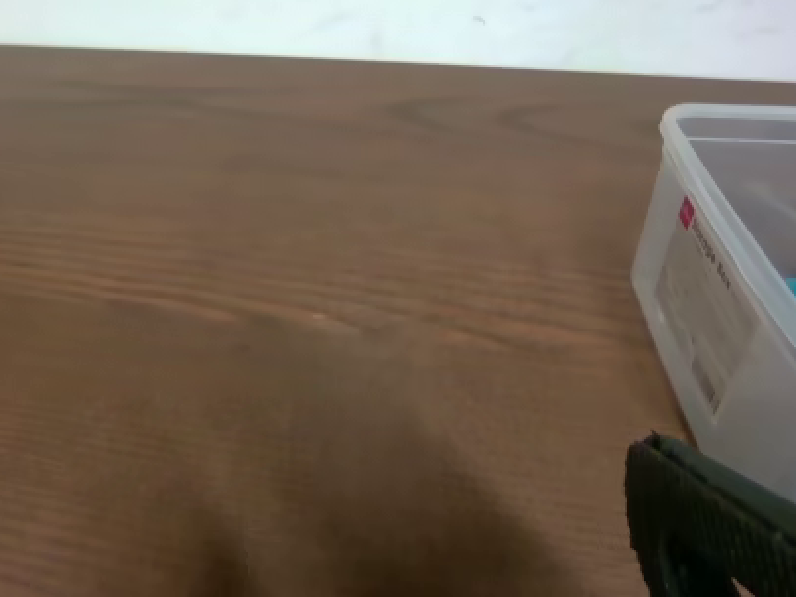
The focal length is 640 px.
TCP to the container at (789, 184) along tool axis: 9.3 inches
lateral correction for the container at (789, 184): right
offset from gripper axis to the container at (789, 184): right by 9.6 inches, then down by 1.7 inches
